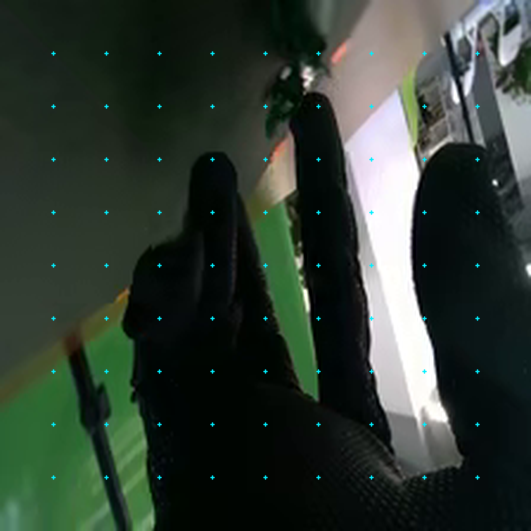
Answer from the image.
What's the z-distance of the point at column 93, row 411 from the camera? 380mm
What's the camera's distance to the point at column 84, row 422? 378mm
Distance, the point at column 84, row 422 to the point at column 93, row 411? 16mm
